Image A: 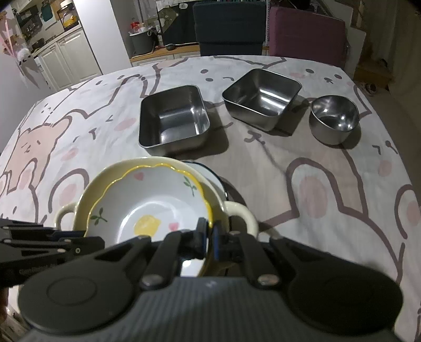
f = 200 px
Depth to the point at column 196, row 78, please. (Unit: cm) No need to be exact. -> 42 cm.
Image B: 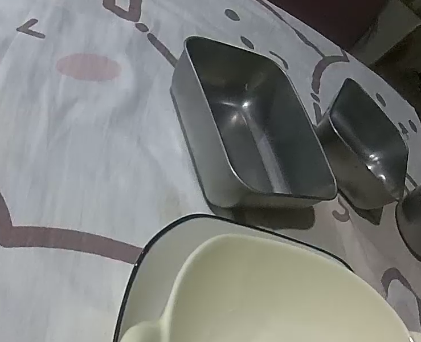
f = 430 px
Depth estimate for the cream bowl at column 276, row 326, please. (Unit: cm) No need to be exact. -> 21 cm.
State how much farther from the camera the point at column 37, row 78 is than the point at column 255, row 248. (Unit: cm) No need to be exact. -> 6 cm.
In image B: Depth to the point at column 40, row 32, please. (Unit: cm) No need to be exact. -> 29 cm.
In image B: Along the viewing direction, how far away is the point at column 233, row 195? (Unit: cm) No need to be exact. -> 27 cm.
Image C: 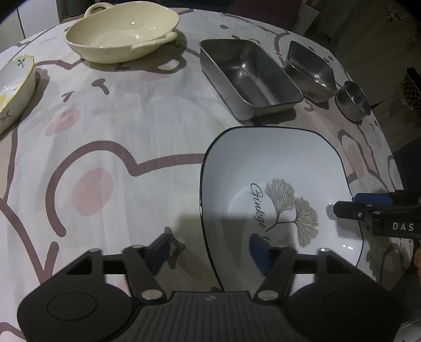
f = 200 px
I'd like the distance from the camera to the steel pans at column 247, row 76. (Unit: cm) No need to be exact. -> 27 cm.
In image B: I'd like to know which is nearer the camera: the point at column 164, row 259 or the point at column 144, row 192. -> The point at column 164, row 259.
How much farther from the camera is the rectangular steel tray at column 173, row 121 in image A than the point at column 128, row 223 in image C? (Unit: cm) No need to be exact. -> 18 cm.
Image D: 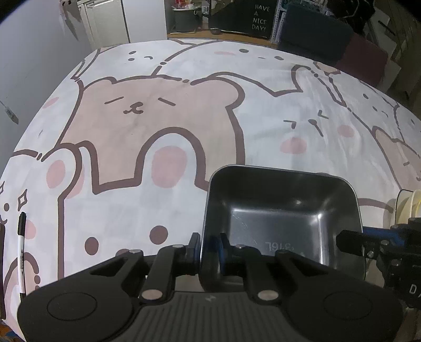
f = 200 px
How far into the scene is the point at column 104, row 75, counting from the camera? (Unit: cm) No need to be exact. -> 33 cm.
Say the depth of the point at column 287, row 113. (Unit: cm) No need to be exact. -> 29 cm.
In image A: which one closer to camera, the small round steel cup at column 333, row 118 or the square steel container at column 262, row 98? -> The small round steel cup.
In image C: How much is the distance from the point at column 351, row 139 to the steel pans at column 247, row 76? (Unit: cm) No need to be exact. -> 23 cm.
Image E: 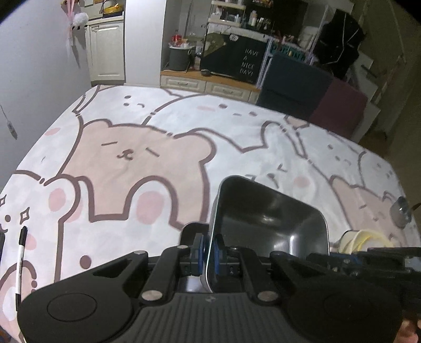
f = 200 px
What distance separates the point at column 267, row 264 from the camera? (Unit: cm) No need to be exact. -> 9 cm.
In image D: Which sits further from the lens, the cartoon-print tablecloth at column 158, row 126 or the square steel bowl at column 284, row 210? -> The cartoon-print tablecloth.
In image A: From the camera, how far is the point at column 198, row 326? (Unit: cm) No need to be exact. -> 4 cm.
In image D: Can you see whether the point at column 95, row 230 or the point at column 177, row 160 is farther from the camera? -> The point at column 177, row 160.
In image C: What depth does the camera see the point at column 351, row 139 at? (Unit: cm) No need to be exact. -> 29 cm.
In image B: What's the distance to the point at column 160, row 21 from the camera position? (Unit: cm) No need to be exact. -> 38 cm.
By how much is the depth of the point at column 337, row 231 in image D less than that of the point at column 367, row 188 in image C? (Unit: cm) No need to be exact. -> 11 cm.
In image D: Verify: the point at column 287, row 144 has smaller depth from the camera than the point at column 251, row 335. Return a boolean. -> False
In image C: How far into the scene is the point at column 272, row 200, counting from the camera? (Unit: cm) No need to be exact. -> 21 cm.
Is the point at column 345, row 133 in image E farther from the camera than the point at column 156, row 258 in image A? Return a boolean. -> True
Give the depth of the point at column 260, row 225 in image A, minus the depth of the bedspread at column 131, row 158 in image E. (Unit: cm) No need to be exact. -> -13 cm.
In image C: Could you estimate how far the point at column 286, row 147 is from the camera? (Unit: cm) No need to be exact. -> 20 cm.
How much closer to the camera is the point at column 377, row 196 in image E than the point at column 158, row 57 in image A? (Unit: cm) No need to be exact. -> 135 cm.
